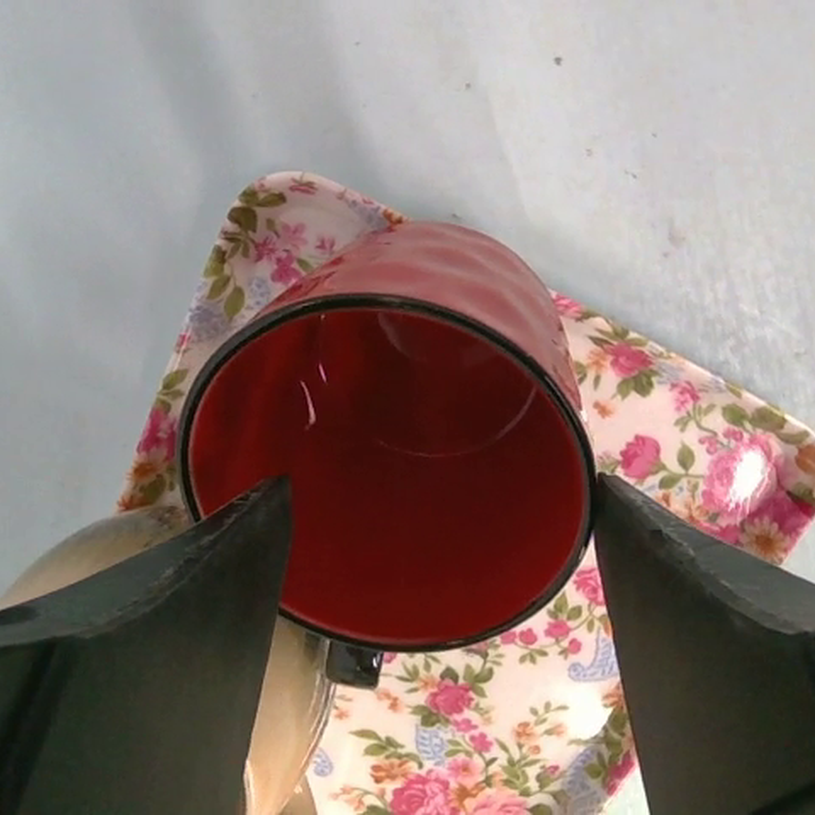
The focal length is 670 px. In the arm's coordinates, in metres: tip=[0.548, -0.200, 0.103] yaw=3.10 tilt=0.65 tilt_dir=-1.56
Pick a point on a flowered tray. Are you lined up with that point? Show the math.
Flowered tray: pixel (506, 725)
Spot straight below the gripper: (453, 418)
Error right in the picture ≈ 0.019 m
Error up in the picture ≈ -0.130 m
Picture right, in the arm's axes = (cos(yaw), sin(yaw)) = (cos(3.10), sin(3.10)) = (-0.999, 0.042)
Picture up, in the arm's axes = (-sin(yaw), cos(yaw)) = (-0.042, -0.999)
Move = error right × picture right + error up × picture up = 0.019 × (-0.999, 0.042) + (-0.130) × (-0.042, -0.999) = (-0.014, 0.131) m
New position = tip + move = (0.548, -0.200) + (-0.014, 0.131) = (0.534, -0.069) m
Length of the move = √((-0.014)² + 0.131²) = 0.132 m
Lined up (within 0.02 m)? 0.132 ≥ 0.02, so no
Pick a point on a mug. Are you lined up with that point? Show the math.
Mug: pixel (401, 382)
Spot straight below the gripper: (453, 418)
Error right in the picture ≈ -0.017 m
Error up in the picture ≈ 0.012 m
Picture right, in the arm's axes = (cos(yaw), sin(yaw)) = (cos(3.10), sin(3.10)) = (-0.999, 0.042)
Picture up, in the arm's axes = (-sin(yaw), cos(yaw)) = (-0.042, -0.999)
Move = error right × picture right + error up × picture up = -0.017 × (-0.999, 0.042) + 0.012 × (-0.042, -0.999) = (0.016, -0.013) m
New position = tip + move = (0.548, -0.200) + (0.016, -0.013) = (0.564, -0.213) m
Length of the move = √(0.016² + (-0.013)²) = 0.021 m
Lined up (within 0.02 m)? 0.021 ≥ 0.02, so no
